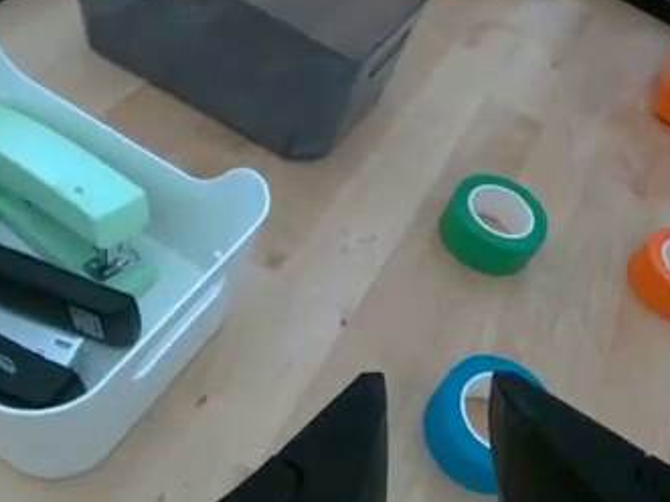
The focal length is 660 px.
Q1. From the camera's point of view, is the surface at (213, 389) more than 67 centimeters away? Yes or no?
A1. no

